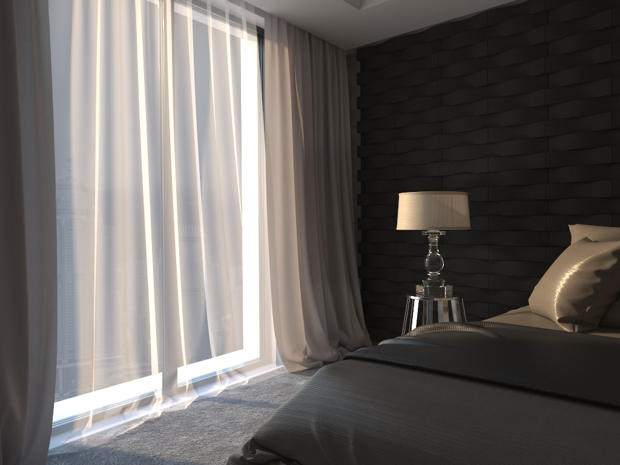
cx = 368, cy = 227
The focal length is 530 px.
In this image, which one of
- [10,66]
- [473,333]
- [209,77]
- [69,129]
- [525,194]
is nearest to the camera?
[473,333]

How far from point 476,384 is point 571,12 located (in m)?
2.63

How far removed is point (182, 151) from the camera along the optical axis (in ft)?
10.2

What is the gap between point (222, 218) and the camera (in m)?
3.34

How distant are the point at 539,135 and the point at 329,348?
2.09 m

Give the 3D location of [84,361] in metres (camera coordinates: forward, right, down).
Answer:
(2.56, -1.36, 0.65)

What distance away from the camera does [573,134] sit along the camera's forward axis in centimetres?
324

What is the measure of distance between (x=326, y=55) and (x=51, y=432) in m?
3.15

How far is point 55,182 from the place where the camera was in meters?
2.41

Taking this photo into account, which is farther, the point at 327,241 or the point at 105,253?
the point at 327,241

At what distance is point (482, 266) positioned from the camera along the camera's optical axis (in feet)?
12.1

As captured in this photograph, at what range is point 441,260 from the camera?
131 inches

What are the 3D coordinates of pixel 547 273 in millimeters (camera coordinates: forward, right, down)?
(2374, 795, 208)

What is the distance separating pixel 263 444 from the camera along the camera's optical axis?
68.0 inches

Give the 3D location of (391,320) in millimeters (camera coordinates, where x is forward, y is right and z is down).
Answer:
(4186, 179, 734)

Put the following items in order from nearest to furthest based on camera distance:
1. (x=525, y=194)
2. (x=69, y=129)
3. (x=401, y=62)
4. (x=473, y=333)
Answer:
(x=473, y=333), (x=69, y=129), (x=525, y=194), (x=401, y=62)

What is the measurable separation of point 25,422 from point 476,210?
279 cm

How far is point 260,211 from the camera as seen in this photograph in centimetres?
362

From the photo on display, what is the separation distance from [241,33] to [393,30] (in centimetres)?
117

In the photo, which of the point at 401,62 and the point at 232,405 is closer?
the point at 232,405

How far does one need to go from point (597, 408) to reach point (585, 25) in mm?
2647

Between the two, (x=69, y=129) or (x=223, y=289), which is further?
(x=223, y=289)

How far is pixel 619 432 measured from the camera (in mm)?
1198
